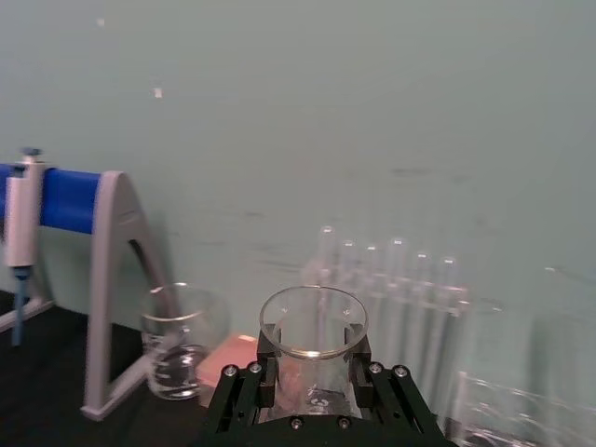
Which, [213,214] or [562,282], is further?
[213,214]

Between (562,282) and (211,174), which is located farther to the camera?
(211,174)

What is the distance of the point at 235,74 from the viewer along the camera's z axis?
408 millimetres

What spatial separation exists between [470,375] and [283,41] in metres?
0.41

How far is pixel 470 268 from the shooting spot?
1.224 feet

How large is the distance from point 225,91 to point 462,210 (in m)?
0.29

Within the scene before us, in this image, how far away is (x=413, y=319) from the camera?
0.41 metres

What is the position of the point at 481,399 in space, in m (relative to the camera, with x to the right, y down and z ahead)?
(0.191, 0.180, 0.372)

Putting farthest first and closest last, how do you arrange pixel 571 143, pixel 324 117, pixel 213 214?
pixel 213 214, pixel 324 117, pixel 571 143

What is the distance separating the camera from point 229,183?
451 mm

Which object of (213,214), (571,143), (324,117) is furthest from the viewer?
(213,214)

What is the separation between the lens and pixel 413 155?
14.26 inches

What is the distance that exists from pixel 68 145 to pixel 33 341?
0.976 feet

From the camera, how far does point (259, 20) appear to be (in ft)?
1.25

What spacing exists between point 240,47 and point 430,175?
24.4 centimetres

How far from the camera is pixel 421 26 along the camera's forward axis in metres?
0.33

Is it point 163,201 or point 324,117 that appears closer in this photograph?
point 324,117

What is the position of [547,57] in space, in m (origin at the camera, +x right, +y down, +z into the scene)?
(0.209, -0.139, 0.303)

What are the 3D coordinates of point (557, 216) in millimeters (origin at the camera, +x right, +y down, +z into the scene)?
(238, -6, 331)

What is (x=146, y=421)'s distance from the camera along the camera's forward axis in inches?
16.21

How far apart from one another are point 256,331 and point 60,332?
1.063 ft

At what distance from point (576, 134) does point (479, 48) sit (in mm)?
111

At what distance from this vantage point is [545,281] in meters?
0.35
